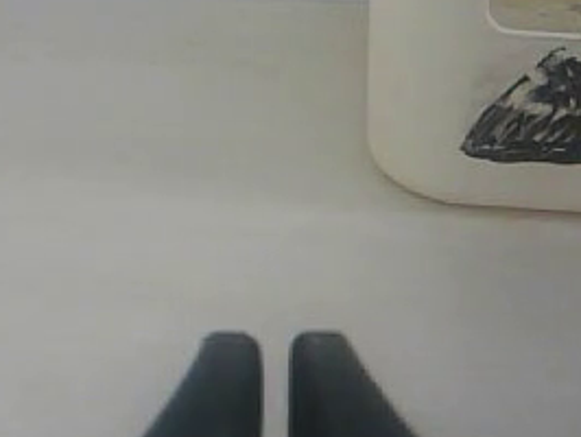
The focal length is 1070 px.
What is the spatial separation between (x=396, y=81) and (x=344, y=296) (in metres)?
0.10

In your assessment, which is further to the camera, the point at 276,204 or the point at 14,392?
the point at 276,204

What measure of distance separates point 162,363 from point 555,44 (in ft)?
0.65

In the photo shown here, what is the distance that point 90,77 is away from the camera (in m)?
0.58

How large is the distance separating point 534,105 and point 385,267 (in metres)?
0.09

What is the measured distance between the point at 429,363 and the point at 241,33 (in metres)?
0.29

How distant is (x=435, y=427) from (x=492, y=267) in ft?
0.33

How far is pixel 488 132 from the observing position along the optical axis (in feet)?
1.51

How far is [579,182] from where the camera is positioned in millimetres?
473

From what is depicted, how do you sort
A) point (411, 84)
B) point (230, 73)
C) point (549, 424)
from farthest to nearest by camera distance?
point (230, 73) > point (411, 84) > point (549, 424)

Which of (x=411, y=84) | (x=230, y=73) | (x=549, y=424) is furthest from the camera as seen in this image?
(x=230, y=73)

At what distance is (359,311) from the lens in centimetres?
42.9

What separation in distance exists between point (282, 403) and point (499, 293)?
351mm

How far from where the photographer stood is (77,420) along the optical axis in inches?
14.83

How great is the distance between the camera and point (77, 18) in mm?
645

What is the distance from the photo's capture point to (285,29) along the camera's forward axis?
0.64 metres

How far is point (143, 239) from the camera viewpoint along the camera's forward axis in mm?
463

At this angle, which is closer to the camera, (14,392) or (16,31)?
(14,392)

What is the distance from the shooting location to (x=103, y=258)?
45.1 centimetres

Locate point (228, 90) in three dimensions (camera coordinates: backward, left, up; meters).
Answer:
(-0.577, 0.034, 0.069)

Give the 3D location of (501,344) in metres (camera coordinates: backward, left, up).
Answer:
(-0.416, -0.081, -0.048)

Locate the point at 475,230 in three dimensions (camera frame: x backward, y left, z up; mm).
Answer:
(-476, -82, -5)
